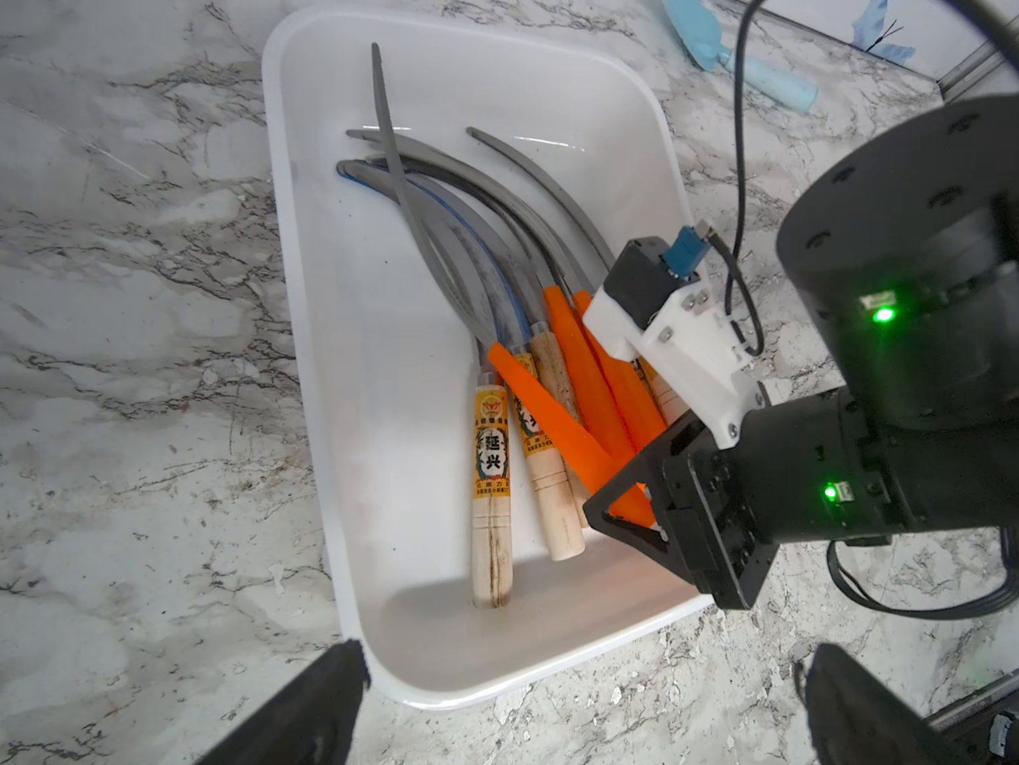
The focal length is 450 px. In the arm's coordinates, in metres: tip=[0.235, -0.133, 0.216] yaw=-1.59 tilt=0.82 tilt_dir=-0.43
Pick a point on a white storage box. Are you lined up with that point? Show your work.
White storage box: pixel (292, 276)
Where the gripper would land if lowered vertically: (445, 579)
Gap right in the picture ≈ -0.090 m
Gap up in the picture ≈ 0.135 m
Picture right, in the arm's axes = (cos(yaw), sin(yaw)) = (cos(-1.59), sin(-1.59)) = (-0.019, -1.000)
Picture up, in the arm's axes = (-sin(yaw), cos(yaw)) = (1.000, -0.019)
Move = gap right * picture right + gap up * picture up = -0.090 * (-0.019, -1.000) + 0.135 * (1.000, -0.019) = (0.137, 0.087) m
Goal = tip + move = (0.235, -0.133) + (0.137, 0.087) = (0.372, -0.046) m
Length of the move = sqrt(0.137^2 + 0.087^2) = 0.162 m
Lined up (within 0.02 m)? 0.162 >= 0.02, so no
